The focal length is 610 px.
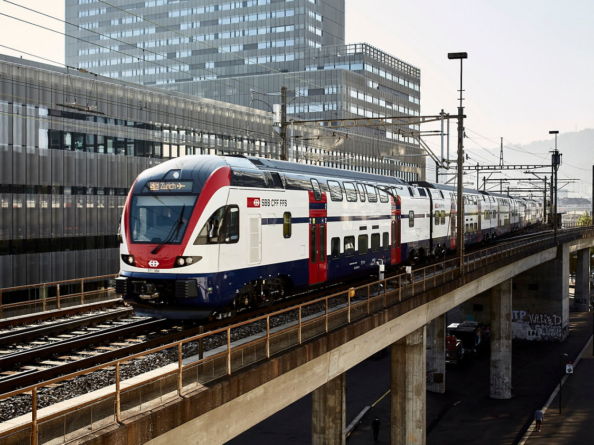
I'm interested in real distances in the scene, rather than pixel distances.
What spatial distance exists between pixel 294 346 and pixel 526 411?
28.6 meters

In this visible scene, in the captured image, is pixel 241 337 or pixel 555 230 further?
pixel 555 230

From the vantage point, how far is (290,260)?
17563 mm

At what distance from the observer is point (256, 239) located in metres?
15.8

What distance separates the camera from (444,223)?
112 feet

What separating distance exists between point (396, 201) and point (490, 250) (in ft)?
32.4

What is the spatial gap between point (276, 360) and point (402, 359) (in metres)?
12.6

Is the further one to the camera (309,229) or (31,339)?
(309,229)

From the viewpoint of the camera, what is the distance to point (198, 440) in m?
10.1

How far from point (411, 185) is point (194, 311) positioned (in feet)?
59.5

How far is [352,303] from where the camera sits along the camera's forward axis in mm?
17155

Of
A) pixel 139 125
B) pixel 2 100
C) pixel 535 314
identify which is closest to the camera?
pixel 2 100

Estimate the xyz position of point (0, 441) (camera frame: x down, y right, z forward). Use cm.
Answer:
(256, -347, 705)

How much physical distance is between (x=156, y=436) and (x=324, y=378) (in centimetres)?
675

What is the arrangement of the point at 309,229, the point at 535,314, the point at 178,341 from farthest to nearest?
the point at 535,314, the point at 309,229, the point at 178,341

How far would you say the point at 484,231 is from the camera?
45.2 m

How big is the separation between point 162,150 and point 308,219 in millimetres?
22675

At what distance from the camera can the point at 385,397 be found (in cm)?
3731

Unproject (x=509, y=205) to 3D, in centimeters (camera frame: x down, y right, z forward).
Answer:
(-159, 1974, 5721)

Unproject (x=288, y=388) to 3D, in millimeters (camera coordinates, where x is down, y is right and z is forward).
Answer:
(3606, -185, 13257)

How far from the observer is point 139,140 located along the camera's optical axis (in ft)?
122

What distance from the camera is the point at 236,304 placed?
603 inches

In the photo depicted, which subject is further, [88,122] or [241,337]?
[88,122]
